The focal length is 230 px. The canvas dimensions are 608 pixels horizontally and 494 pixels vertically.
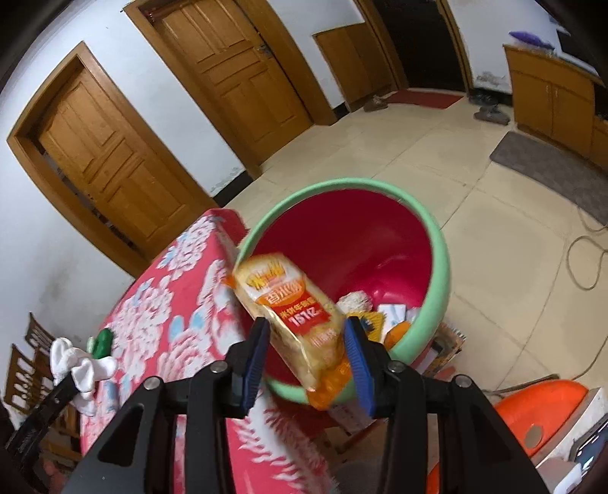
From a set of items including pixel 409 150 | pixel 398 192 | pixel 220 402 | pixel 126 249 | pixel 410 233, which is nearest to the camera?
pixel 220 402

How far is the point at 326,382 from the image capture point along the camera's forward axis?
0.114 m

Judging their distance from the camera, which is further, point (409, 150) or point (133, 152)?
point (133, 152)

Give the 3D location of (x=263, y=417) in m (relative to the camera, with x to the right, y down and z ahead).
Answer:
(-0.030, 0.111, 0.140)

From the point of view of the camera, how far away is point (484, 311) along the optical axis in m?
0.535

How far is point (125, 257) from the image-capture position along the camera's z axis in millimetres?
1572

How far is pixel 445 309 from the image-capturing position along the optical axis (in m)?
0.145

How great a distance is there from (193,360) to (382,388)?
0.663ft

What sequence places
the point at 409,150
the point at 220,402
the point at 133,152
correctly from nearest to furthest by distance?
the point at 220,402
the point at 409,150
the point at 133,152

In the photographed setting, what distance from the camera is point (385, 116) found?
1565mm

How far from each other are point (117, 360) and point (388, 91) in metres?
2.888

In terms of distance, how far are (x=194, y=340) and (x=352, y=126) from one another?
1.975m

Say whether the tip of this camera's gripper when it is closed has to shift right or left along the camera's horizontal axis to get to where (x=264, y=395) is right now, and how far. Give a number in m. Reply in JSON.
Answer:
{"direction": "left", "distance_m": 0.032}

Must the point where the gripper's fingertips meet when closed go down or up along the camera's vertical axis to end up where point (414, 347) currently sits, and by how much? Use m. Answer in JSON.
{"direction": "down", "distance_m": 0.019}

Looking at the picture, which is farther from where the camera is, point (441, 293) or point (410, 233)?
point (410, 233)

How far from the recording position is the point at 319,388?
0.372 feet

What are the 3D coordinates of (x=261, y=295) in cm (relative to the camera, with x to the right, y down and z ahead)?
(-2.7, 1.9, 14.2)

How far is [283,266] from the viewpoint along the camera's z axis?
0.526ft

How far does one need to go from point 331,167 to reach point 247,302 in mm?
1423

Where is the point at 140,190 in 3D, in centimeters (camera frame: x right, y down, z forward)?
(-140.0, -63.1, 155.8)

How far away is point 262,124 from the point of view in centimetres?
182.3

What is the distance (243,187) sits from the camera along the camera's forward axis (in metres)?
1.822

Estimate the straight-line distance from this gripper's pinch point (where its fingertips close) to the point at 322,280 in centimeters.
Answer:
26.9

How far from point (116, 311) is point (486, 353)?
0.955 m

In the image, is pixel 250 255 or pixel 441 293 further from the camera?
pixel 250 255

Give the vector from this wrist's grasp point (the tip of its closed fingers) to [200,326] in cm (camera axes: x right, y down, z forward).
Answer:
(-11.5, 3.2, 10.1)

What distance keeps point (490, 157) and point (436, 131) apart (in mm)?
468
